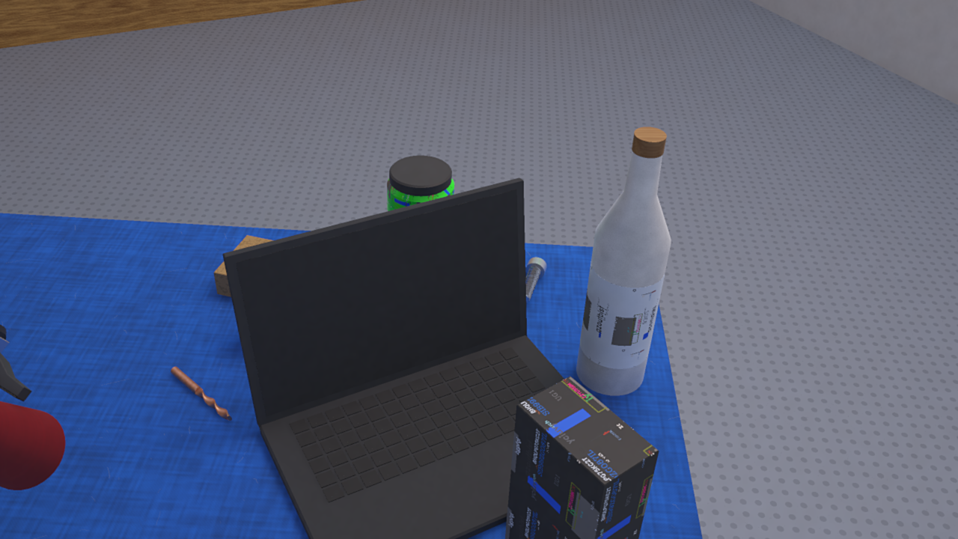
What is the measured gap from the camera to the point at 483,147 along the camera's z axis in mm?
3321

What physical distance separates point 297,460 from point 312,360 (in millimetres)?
101

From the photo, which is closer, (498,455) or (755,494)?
(498,455)

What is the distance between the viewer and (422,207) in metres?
0.886

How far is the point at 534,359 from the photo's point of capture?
99.1cm

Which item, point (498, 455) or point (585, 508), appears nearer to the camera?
point (585, 508)

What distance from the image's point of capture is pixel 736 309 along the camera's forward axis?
2.593 meters

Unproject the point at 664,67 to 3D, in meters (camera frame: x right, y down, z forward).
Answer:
(0.842, -0.917, 3.986)

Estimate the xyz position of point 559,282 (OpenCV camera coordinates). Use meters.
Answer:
(0.103, 0.017, 1.127)

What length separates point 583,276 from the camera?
113.9 centimetres

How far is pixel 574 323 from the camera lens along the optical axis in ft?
3.486

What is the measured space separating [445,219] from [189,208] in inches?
87.38

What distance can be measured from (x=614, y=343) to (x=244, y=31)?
364.6 cm

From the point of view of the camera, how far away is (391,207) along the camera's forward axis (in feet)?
3.523

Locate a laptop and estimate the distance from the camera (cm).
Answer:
[393,364], 94.7 cm

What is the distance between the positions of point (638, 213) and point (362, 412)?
0.348 metres

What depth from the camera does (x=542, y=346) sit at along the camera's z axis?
102.7cm

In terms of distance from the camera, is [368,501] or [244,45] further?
[244,45]
